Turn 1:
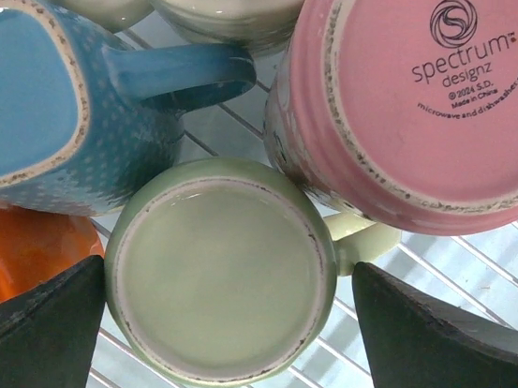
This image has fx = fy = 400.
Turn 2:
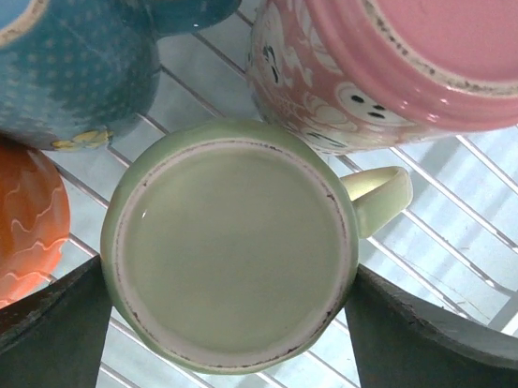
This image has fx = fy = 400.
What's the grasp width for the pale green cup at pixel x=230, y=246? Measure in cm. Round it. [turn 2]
7 cm

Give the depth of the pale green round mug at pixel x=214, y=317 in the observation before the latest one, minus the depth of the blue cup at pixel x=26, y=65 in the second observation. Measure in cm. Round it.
3 cm

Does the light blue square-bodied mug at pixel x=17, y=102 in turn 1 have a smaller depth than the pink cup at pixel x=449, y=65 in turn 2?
no

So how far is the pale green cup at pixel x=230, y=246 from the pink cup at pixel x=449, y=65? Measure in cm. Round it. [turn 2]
7 cm

